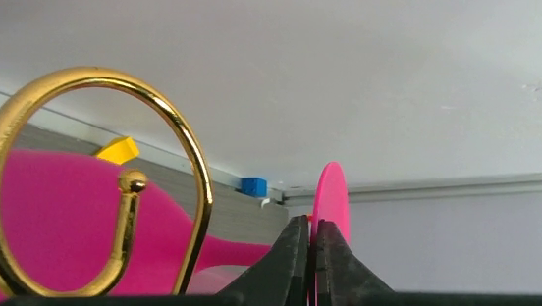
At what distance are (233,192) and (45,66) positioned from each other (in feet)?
1.402

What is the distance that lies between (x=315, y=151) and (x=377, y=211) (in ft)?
1.099

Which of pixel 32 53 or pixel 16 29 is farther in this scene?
pixel 32 53

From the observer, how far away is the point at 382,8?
280mm

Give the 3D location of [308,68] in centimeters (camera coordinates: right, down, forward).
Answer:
(3.3, -7.2, 36.5)

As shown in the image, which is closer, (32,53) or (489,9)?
(489,9)

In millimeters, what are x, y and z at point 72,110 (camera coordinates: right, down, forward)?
(-205, -44, 466)

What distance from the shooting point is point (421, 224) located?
0.833 m

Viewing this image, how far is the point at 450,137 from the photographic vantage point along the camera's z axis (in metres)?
0.541

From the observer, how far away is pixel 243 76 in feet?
1.266

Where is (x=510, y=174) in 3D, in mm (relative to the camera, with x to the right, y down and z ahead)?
(440, 38, 734)

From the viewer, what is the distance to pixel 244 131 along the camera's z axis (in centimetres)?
53.8

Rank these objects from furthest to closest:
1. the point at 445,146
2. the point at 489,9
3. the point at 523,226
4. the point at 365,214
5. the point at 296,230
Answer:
the point at 365,214 > the point at 523,226 > the point at 445,146 > the point at 489,9 > the point at 296,230

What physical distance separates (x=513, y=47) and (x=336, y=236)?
0.289 m

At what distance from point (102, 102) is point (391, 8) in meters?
0.304

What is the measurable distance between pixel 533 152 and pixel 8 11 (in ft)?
2.126

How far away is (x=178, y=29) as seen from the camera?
31.3cm

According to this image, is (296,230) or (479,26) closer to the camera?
(296,230)

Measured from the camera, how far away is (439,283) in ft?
2.589

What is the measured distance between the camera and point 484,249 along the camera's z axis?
76.7cm

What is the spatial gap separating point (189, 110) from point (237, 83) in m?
0.092

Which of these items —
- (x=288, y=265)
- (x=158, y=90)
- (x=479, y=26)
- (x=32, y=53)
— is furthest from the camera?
(x=158, y=90)

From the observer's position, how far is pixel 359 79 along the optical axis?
1.260 feet
